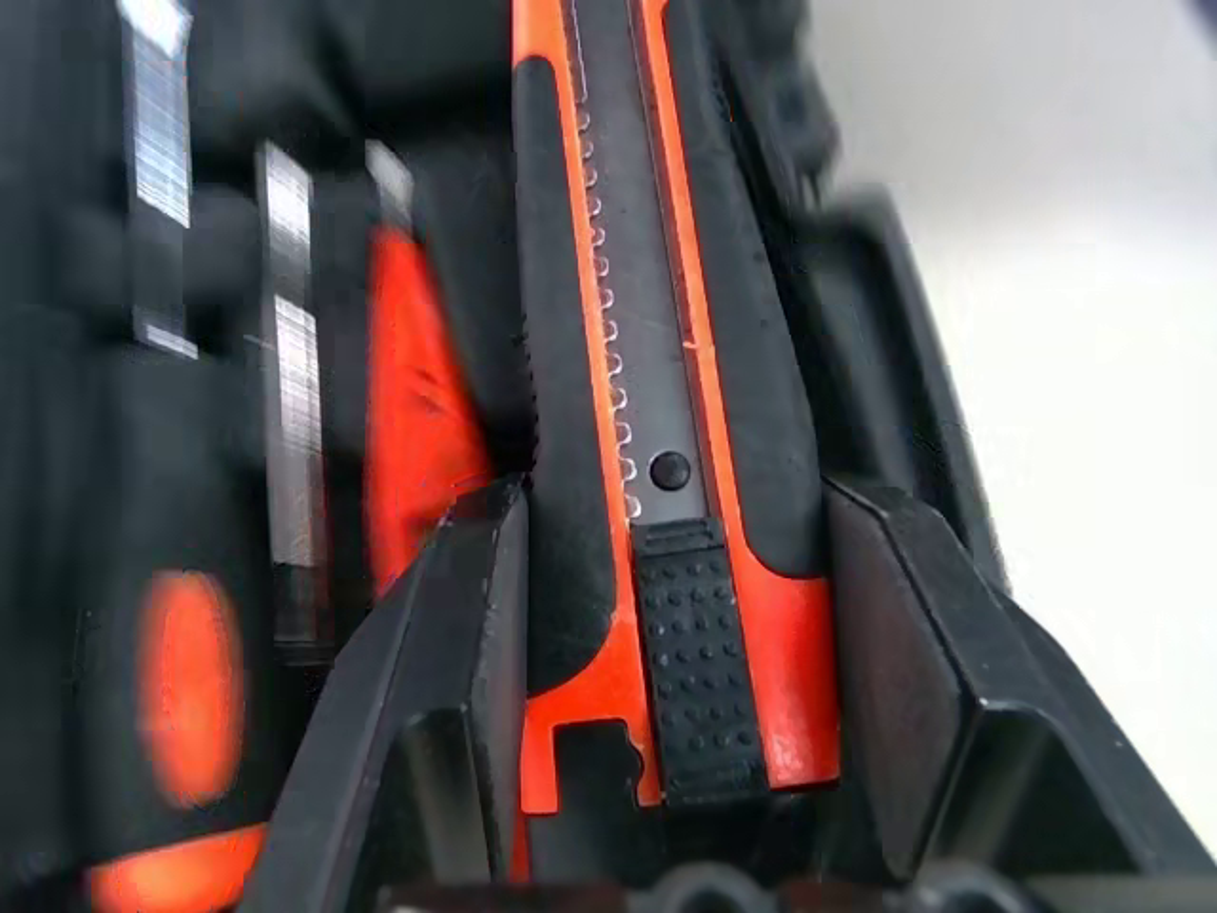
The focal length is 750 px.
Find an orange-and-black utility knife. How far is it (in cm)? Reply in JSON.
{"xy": [681, 626], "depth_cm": 8.8}
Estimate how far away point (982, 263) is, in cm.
14.1
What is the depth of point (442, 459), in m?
0.107
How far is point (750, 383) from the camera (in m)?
0.101
